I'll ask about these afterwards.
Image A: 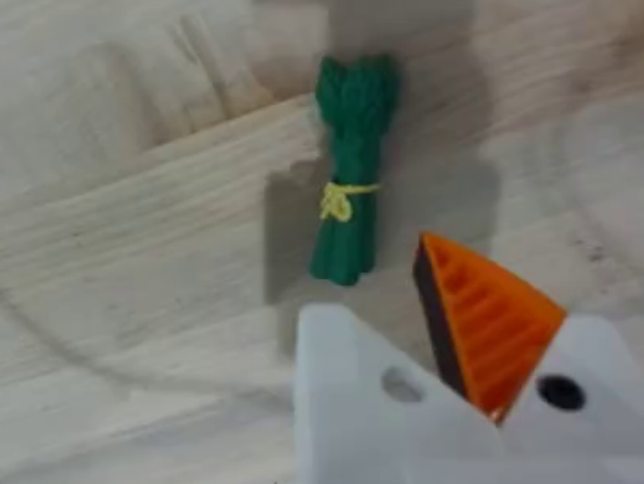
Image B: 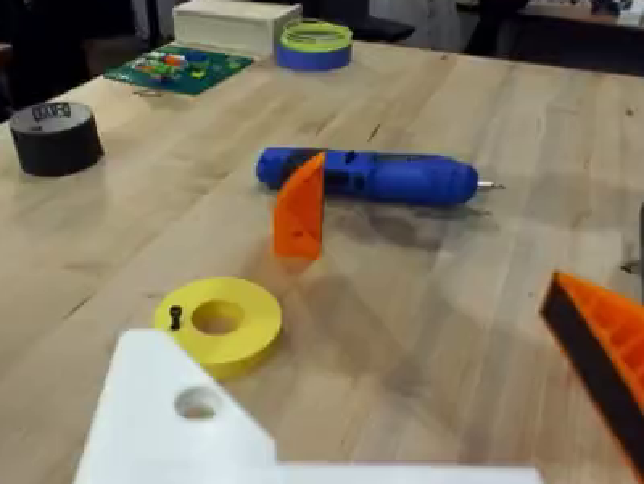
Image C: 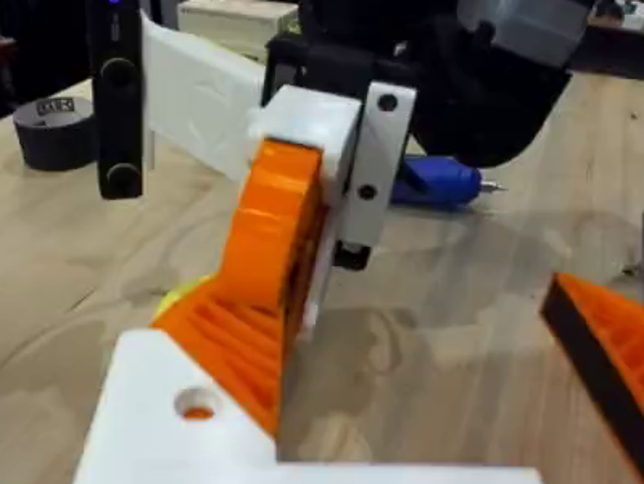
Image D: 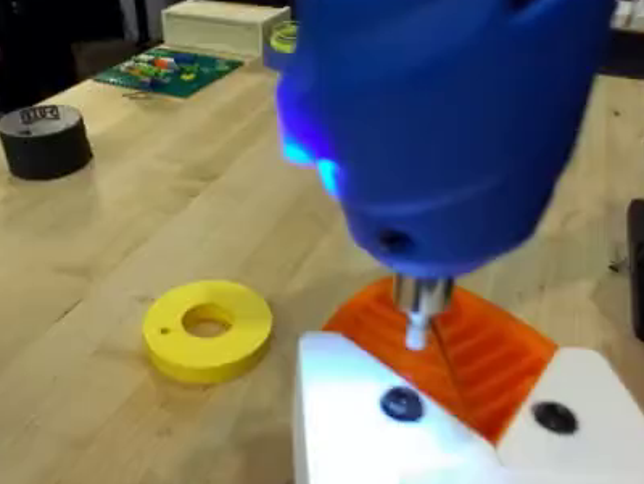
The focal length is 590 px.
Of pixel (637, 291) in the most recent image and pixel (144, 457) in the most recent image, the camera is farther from pixel (637, 291) in the most recent image.
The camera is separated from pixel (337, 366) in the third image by 0.391 metres.
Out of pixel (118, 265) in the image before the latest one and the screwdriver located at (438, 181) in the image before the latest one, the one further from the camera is the screwdriver located at (438, 181) in the image before the latest one.
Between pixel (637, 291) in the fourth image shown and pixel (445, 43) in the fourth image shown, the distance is 0.443 metres.
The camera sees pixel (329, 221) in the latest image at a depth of 0.542 metres.
